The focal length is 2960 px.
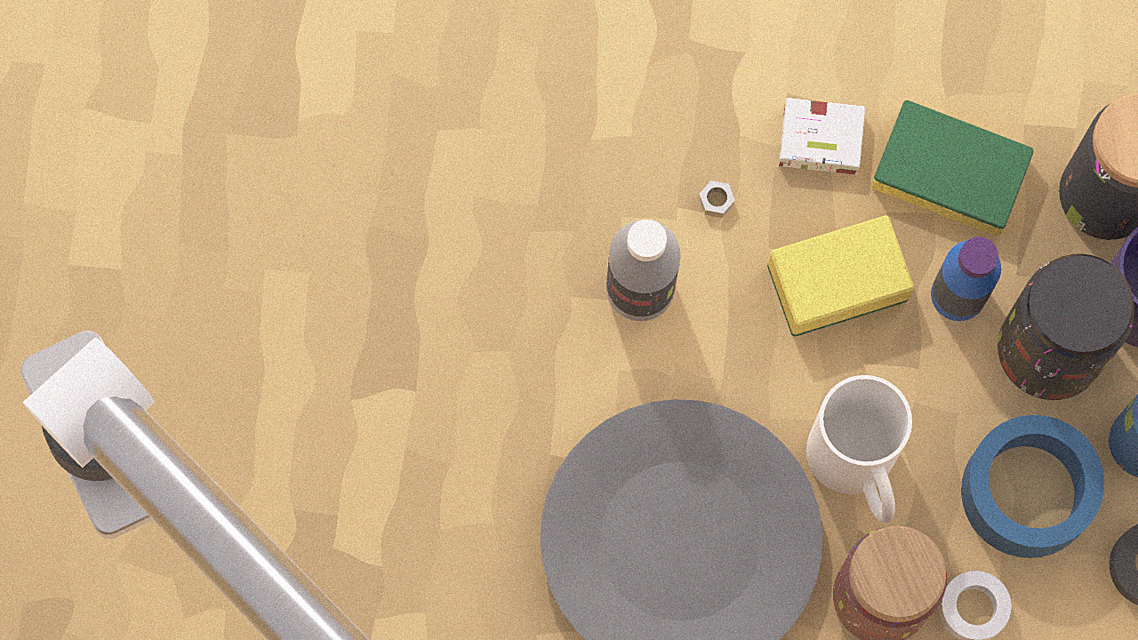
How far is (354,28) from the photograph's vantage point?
2.468m

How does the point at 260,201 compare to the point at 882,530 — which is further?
the point at 260,201

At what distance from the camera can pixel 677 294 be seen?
7.917 ft

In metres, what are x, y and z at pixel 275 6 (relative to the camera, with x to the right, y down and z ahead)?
(-0.245, -0.262, 2.472)

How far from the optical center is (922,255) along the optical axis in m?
2.424

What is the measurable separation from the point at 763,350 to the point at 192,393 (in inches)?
18.22

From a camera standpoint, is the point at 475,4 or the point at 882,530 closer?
the point at 882,530

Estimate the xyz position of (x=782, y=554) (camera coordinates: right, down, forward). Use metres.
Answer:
(0.170, 0.186, 2.349)

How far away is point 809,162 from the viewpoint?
242.2 centimetres

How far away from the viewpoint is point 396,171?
243.7 centimetres

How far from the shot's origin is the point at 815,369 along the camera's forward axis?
2399 mm

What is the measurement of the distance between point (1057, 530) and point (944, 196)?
29.0cm

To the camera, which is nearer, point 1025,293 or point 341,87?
point 1025,293

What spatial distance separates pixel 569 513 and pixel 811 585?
0.199 meters

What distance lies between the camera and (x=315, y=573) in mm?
2351

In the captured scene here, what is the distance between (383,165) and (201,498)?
2.276ft

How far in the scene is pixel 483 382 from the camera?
7.850ft

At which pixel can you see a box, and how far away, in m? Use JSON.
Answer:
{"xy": [821, 136], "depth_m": 2.426}
